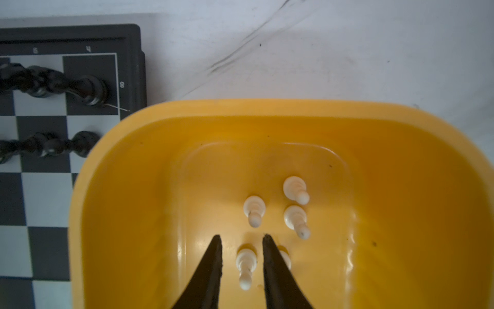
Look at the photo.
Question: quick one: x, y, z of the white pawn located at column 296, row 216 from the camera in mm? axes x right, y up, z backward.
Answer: (38, -45, -118)

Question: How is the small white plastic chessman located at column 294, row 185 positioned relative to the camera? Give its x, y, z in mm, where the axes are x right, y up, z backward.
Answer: (36, -25, -117)

